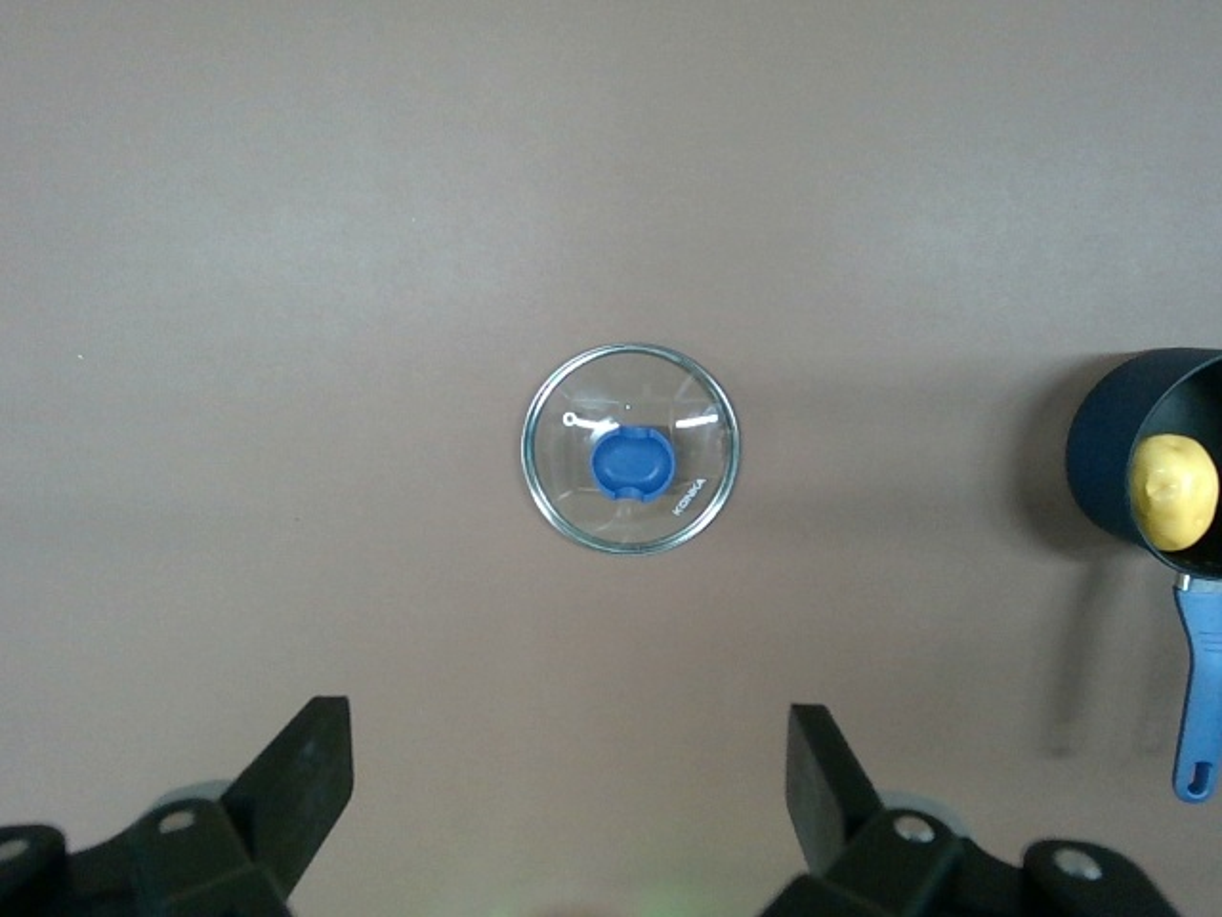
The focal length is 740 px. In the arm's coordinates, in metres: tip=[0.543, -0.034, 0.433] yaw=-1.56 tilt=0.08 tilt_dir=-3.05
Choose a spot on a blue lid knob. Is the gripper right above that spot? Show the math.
Blue lid knob: at (634, 457)
Going straight down, the gripper lands at: (599, 467)
Error right in the picture ≈ 0.025 m
Error up in the picture ≈ 0.008 m
Picture right, in the arm's axes = (cos(yaw), sin(yaw)) = (cos(-1.56), sin(-1.56)) = (0.011, -1.000)
Picture up, in the arm's axes = (-sin(yaw), cos(yaw)) = (1.000, 0.011)
Move = error right × picture right + error up × picture up = 0.025 × (0.011, -1.000) + 0.008 × (1.000, 0.011) = (0.008, -0.025) m
New position = tip + move = (0.543, -0.034) + (0.008, -0.025) = (0.551, -0.059) m
Length of the move = √(0.008² + (-0.025)²) = 0.026 m
Lined up (within 0.02 m)? 0.026 ≥ 0.02, so no
